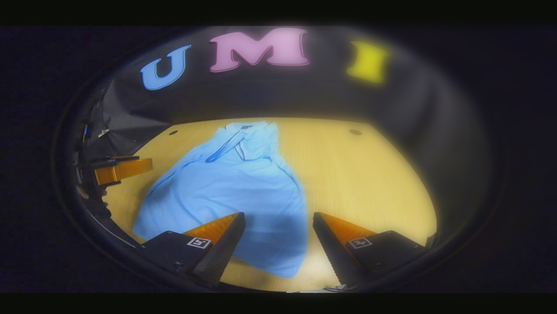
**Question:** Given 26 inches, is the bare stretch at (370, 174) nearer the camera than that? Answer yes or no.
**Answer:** yes

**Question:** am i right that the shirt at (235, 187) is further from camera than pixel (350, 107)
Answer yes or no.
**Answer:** no

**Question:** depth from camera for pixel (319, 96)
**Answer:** Around 18.6 inches.

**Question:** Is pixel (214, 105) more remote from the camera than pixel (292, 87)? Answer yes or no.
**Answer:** yes

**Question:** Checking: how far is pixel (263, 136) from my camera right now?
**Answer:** The depth is 17.2 inches.

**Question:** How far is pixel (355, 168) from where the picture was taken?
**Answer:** The camera is 12.5 inches from pixel (355, 168).

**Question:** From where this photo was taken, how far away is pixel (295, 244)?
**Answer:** It's roughly 7.2 inches from the lens.

